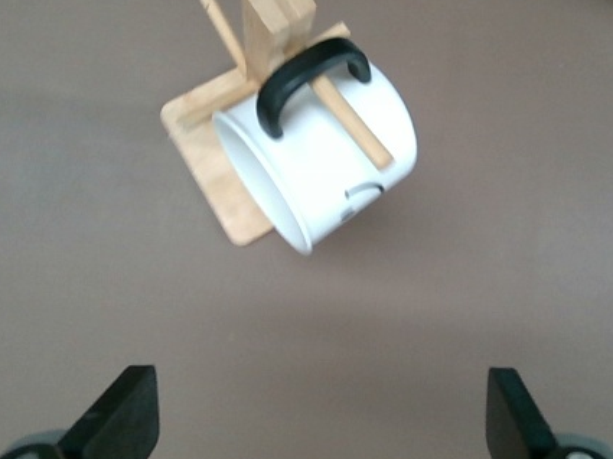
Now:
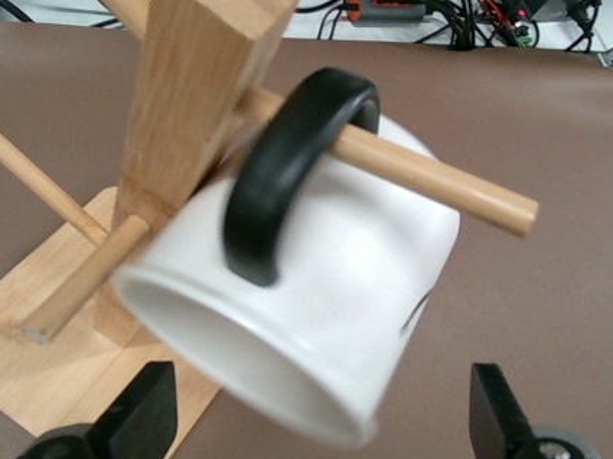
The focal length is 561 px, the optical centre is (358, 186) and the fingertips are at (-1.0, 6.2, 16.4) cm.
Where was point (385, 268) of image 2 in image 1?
[338, 153]
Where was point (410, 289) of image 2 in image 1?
[352, 171]
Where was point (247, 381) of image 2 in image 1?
[257, 191]
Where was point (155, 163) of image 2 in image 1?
[254, 61]
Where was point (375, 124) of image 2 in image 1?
[367, 75]
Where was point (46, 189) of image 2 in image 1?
[231, 42]
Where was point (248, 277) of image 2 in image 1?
[266, 131]
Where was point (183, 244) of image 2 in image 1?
[247, 111]
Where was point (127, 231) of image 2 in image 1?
[249, 86]
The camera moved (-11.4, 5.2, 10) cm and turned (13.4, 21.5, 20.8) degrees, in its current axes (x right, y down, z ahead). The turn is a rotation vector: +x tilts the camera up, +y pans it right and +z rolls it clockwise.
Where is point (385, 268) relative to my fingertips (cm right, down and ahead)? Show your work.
Match in image 1: (338, 153)
Lens distortion: small
Corrected for the turn = (338, 153) rotated by (-13.4, -21.5, -20.8) degrees = (129, 339)
Shift in x = 129 - 385 = -256 px
Pixels from centre = 129 - 358 = -229 px
Depth = (focal length · move right - pixels from centre · move ahead) / shift = (561 · (-11.4) - (-229) · 10) / (-256) = (-6395.4 - (-2290)) / (-256) = -4105.4 / (-256) = 16.0 cm
Right of the camera = (x - centre x) · depth / focal length = (385 - 358) · 16.0 / 561 = 0.8 cm
Down from the camera = (y - centre y) · depth / focal length = (268 - 186) · 16.0 / 561 = 2.3 cm
From the fingertips = (right, down, depth) - fingertips = (0.8, 2.3, 16.0) - (-1.0, 6.2, 16.4) = (1.8, -3.9, -0.4) cm
If I closed now, would that point be between the fingertips? no
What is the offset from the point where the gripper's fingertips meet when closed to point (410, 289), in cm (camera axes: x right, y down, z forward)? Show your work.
Match in image 1: (352, 171)
Lens distortion: small
Corrected for the turn = (352, 171) rotated by (-13.4, -21.5, -20.8) degrees = (151, 351)
Shift in x = 151 - 410 = -259 px
Pixels from centre = 151 - 358 = -207 px
Depth = (focal length · move right - pixels from centre · move ahead) / shift = (561 · (-11.4) - (-207) · 10) / (-259) = (-6395.4 - (-2070)) / (-259) = -4325.4 / (-259) = 16.7 cm
Right of the camera = (x - centre x) · depth / focal length = (410 - 358) · 16.7 / 561 = 1.5 cm
Down from the camera = (y - centre y) · depth / focal length = (289 - 186) · 16.7 / 561 = 3.1 cm
From the fingertips = (right, down, depth) - fingertips = (1.5, 3.1, 16.7) - (-1.0, 6.2, 16.4) = (2.5, -3.1, 0.3) cm
If I closed now, would that point be between the fingertips? no
